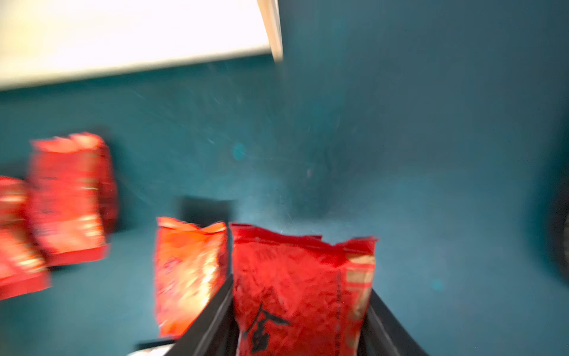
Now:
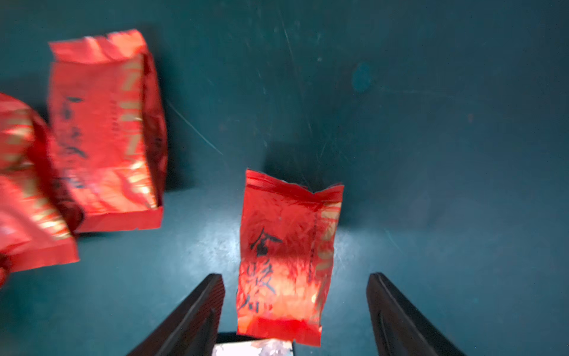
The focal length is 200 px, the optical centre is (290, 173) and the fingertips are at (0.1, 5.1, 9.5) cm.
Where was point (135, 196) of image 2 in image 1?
[87, 238]
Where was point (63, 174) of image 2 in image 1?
[40, 226]
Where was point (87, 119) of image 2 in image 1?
[58, 188]
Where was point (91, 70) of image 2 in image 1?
[60, 157]
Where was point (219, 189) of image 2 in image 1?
[150, 229]
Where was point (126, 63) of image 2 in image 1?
[83, 153]
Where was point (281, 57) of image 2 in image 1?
[188, 141]
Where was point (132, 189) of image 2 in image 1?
[86, 234]
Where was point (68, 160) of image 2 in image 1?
[44, 216]
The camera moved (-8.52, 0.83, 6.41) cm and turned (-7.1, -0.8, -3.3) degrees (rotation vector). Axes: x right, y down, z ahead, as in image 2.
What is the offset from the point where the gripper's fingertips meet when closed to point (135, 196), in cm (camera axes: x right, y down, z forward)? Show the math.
In image 1: (87, 238)
Lens distortion: small
With the camera's turn undone = (87, 238) rotated by (7.1, 0.8, 3.3) degrees = (96, 200)
Parallax in x = 96 - 135 = -39 px
Pixels from centre = 96 - 290 = -194 px
Depth = (focal length * move right - pixels from centre * move ahead) / parallax = (200 * (-8.52) - (-194) * 6.41) / (-39) = (-1704 - (-1243.54)) / (-39) = -460.46 / (-39) = 11.8 cm
Right of the camera = (x - centre x) * depth / focal length = (135 - 290) * 11.8 / 200 = -9.1 cm
Down from the camera = (y - centre y) * depth / focal length = (196 - 173) * 11.8 / 200 = 1.4 cm
Offset = (right, down, depth) - fingertips = (-9.1, 1.4, 11.8) - (0.1, 5.1, 9.5) = (-9.2, -3.7, 2.3) cm
Between the fingers? no
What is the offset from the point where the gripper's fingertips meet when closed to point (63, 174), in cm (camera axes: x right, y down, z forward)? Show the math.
In image 1: (40, 226)
Lens distortion: small, but non-square pixels can throw off triangulation
Estimated depth ≈ 11.3 cm
Right of the camera = (x - centre x) * depth / focal length = (63 - 290) * 11.3 / 200 = -12.8 cm
Down from the camera = (y - centre y) * depth / focal length = (174 - 173) * 11.3 / 200 = 0.1 cm
Offset = (right, down, depth) - fingertips = (-12.8, 0.1, 11.3) - (0.1, 5.1, 9.5) = (-12.9, -5.0, 1.8) cm
Between the fingers? no
